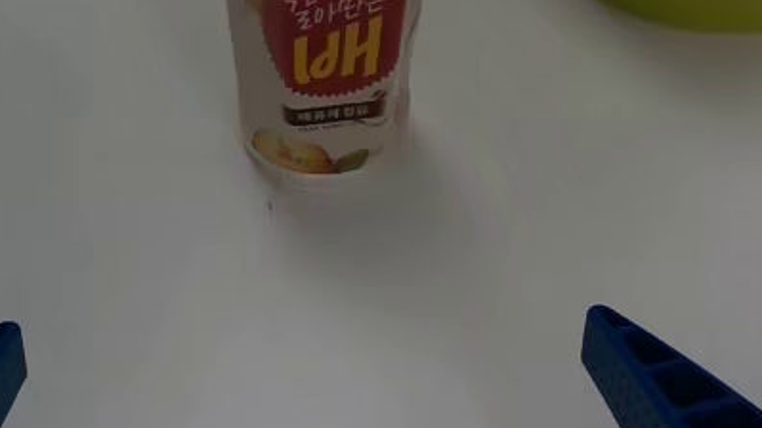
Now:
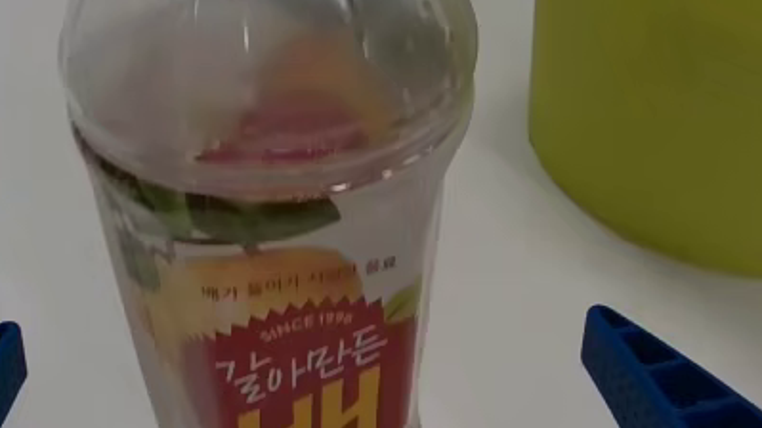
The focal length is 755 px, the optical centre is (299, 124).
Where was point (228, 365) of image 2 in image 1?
[292, 2]
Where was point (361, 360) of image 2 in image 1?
[371, 9]
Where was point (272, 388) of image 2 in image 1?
[316, 21]
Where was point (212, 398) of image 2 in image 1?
[280, 26]
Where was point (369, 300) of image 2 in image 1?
out of view
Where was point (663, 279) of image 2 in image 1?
[613, 23]
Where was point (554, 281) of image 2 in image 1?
[529, 18]
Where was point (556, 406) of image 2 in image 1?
[511, 98]
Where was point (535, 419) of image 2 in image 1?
[494, 105]
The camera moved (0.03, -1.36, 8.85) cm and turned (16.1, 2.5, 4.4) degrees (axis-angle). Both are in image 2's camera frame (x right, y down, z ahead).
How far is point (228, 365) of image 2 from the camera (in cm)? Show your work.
In image 1: (292, 2)
Lens distortion: small
With the camera's turn undone = (292, 2) rotated by (-16.1, -2.5, -4.4) degrees = (258, 218)
Disparity in y = 218 − 365 = -147 px
Pixels from centre = 218 − 124 = 94 px
Depth = (focal length × move down − pixels from centre × move ahead) / disparity = (755 × (-1.36) − 94 × 8.85) / (-147) = (-1026.8 − 831.9) / (-147) = -1858.7 / (-147) = 12.6 cm
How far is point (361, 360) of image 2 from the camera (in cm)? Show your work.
In image 1: (371, 9)
Lens distortion: small
With the camera's turn undone = (371, 9) rotated by (-16.1, -2.5, -4.4) degrees = (337, 219)
Disparity in y = 219 − 360 = -141 px
Pixels from centre = 219 − 124 = 95 px
Depth = (focal length × move down − pixels from centre × move ahead) / disparity = (755 × (-1.36) − 95 × 8.85) / (-141) = (-1026.8 − 840.75) / (-141) = -1867.55 / (-141) = 13.2 cm
